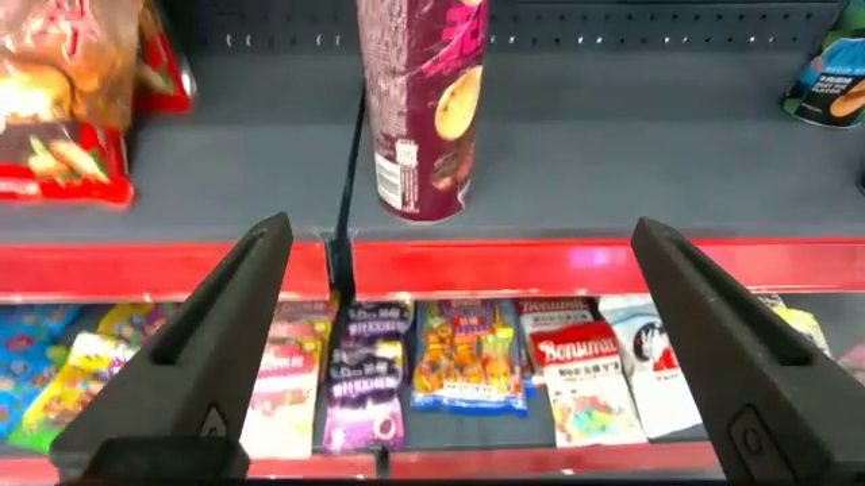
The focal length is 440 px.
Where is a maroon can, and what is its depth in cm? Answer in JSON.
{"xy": [422, 108], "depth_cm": 23.6}
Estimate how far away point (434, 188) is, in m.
0.275
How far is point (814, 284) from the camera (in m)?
0.300
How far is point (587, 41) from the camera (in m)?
0.471
